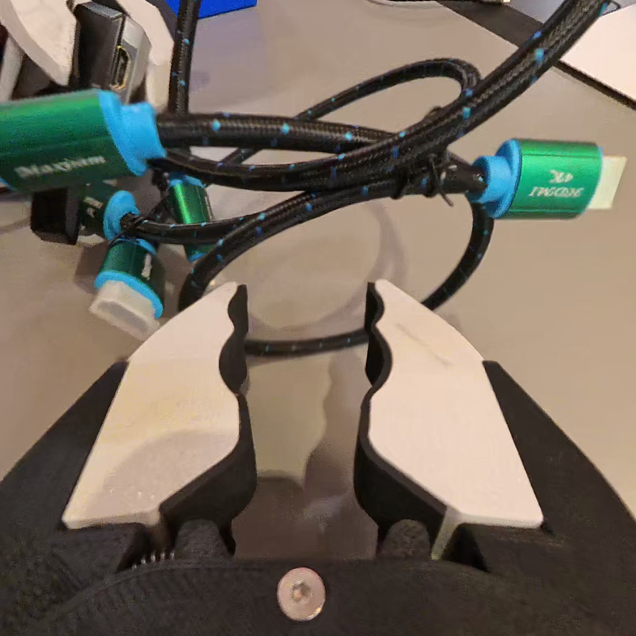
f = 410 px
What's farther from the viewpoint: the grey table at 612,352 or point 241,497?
The grey table at 612,352 is the more distant one.
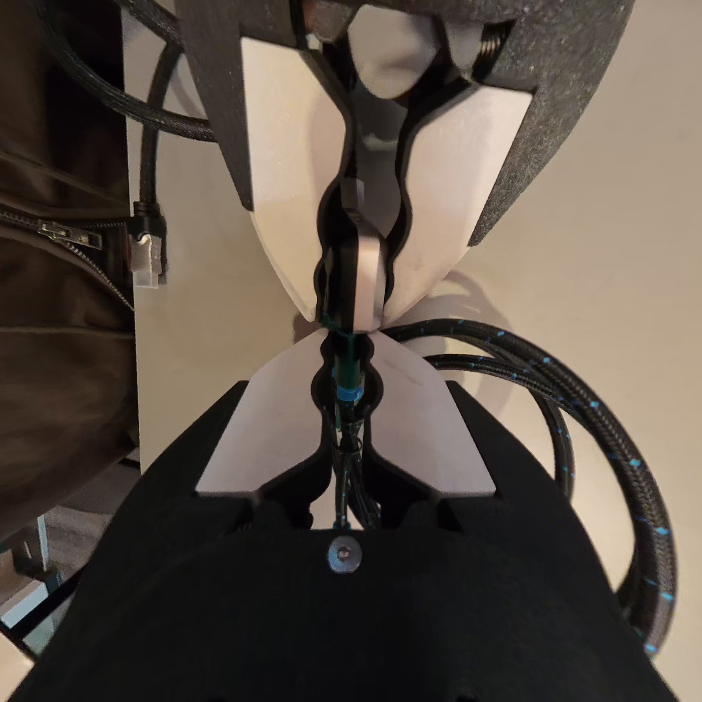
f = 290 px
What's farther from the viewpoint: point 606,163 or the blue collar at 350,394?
Point 606,163 is the more distant one.
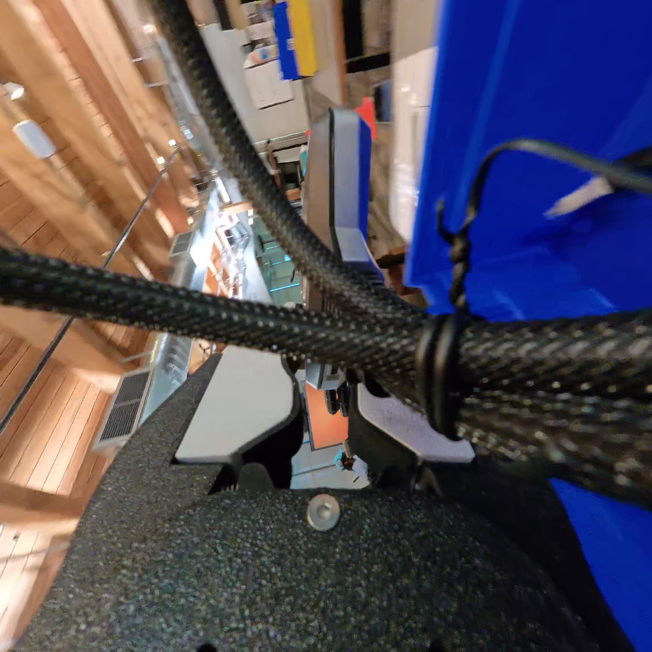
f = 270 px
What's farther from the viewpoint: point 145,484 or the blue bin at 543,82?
The blue bin at 543,82 is the more distant one.
